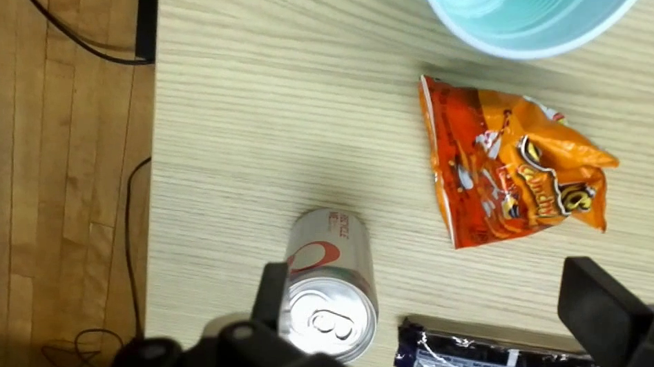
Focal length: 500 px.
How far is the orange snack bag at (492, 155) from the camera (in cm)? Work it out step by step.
Physical span ~ 9.1 cm
Opposite edges: (432, 163), (592, 144)
Span in pixels = sqrt((592 - 432)**2 + (163 - 144)**2) = 161 px
Depth = focal length * physical span / span in pixels = 500 * 9.1 / 161 = 28.3 cm
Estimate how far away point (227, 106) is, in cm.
32.3
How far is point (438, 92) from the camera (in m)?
0.292
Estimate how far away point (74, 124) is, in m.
1.073
